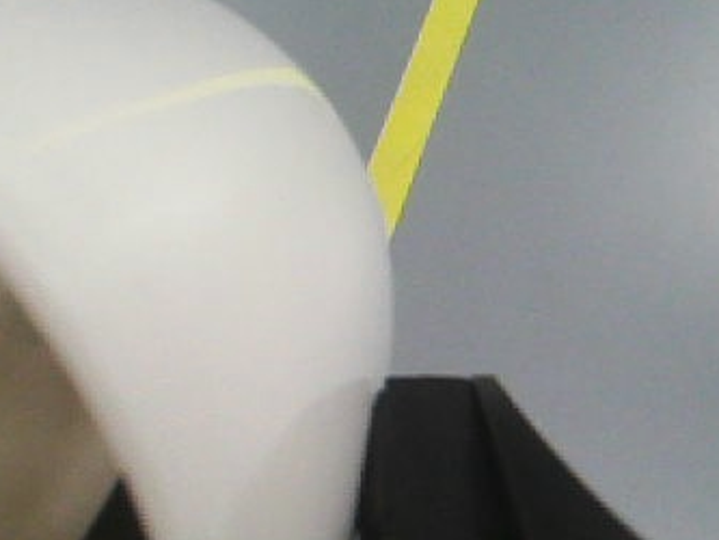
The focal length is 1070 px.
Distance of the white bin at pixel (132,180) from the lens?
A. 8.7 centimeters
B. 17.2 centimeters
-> A. 8.7 centimeters
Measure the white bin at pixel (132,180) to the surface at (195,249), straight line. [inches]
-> 0.3 inches
